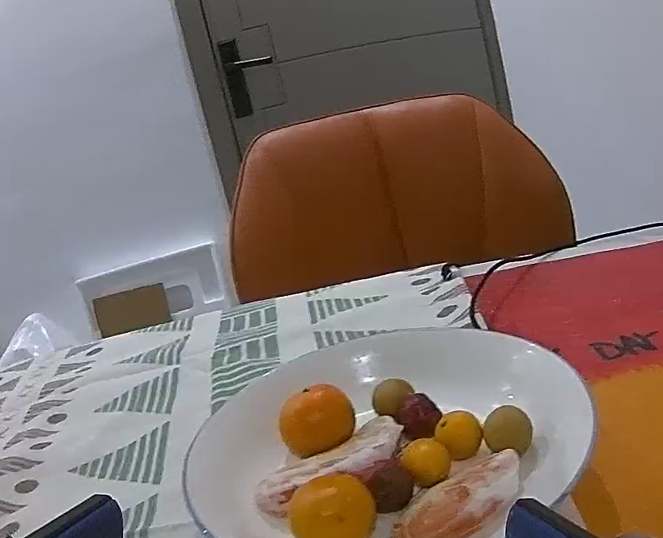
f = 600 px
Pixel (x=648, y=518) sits 235mm from the camera.
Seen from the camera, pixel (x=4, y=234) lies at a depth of 1779mm.
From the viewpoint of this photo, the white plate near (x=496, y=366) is 335mm away.
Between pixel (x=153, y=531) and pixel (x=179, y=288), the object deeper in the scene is pixel (x=179, y=288).
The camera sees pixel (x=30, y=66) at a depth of 1637mm.
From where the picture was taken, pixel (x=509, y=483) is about 252mm away.
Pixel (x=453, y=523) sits 235mm from the camera.
